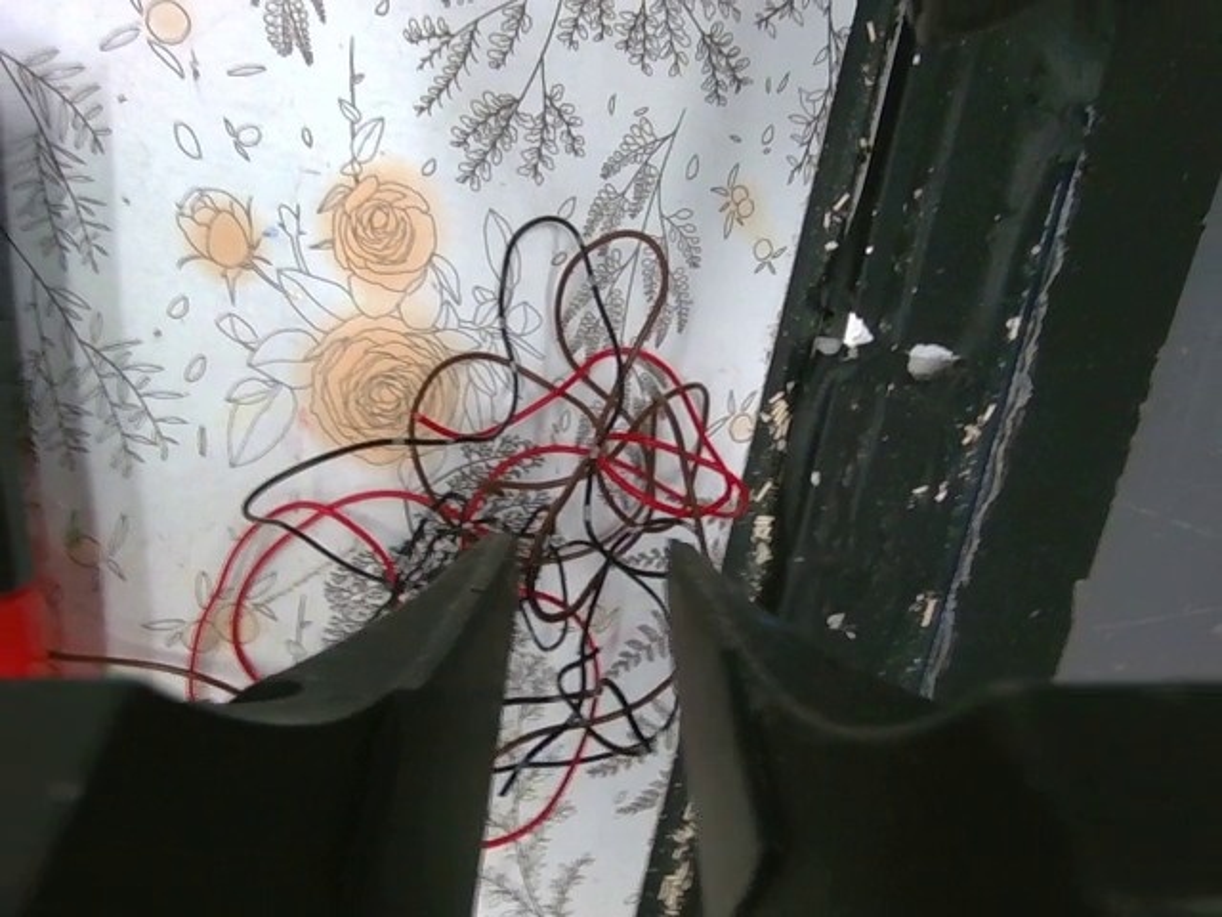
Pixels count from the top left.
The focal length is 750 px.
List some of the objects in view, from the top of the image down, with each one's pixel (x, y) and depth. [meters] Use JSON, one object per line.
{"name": "white debris piece", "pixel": [858, 335], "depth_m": 0.232}
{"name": "white debris piece", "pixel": [925, 362], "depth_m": 0.238}
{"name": "tangled wire bundle", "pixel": [644, 461], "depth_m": 0.222}

